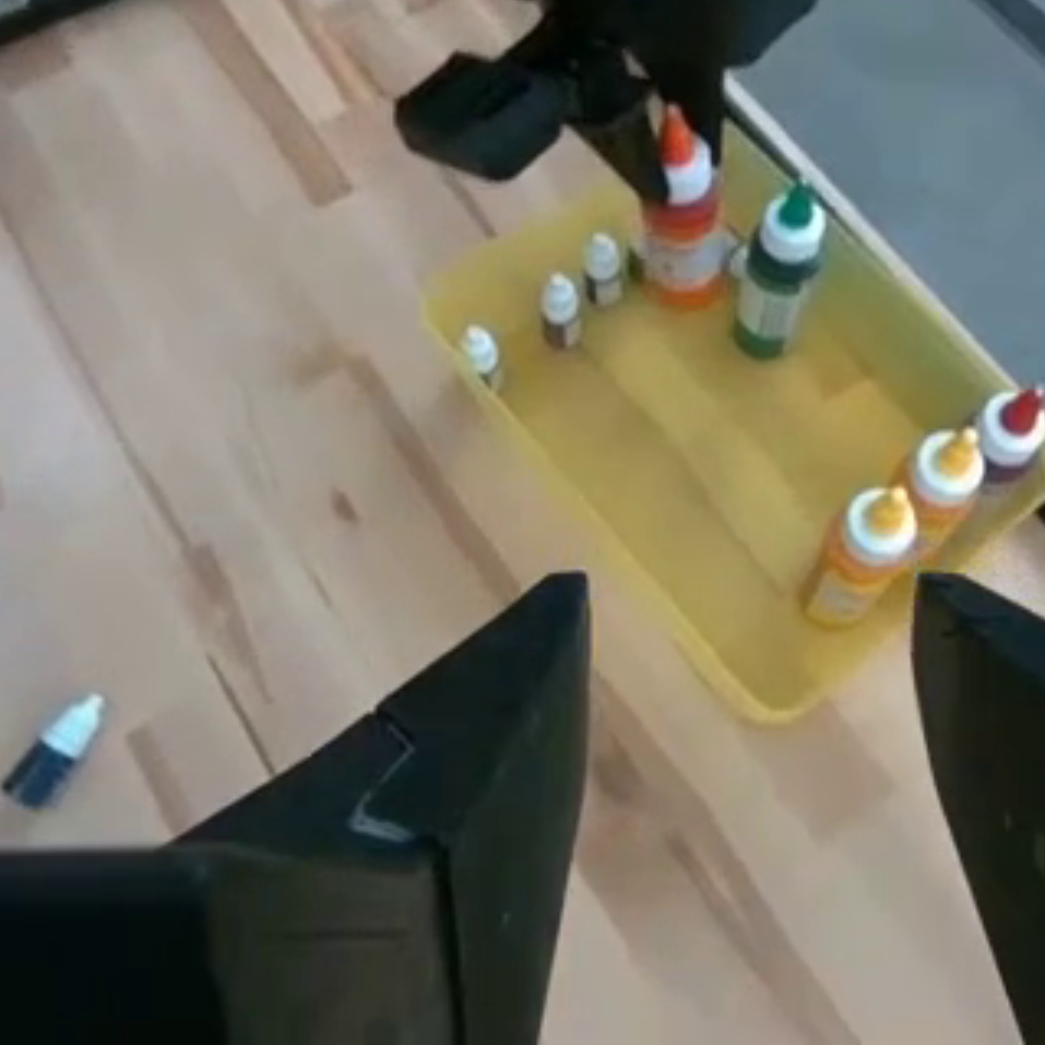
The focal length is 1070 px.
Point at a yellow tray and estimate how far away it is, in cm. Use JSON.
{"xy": [712, 450], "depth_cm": 53.0}
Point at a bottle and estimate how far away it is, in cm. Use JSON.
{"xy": [778, 270], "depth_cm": 48.7}
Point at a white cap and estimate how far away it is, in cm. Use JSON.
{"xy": [558, 296], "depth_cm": 51.8}
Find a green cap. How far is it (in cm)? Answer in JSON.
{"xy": [797, 208], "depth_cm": 46.9}
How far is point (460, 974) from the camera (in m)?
0.063
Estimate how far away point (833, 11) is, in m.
1.889
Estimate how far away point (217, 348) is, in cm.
53.9
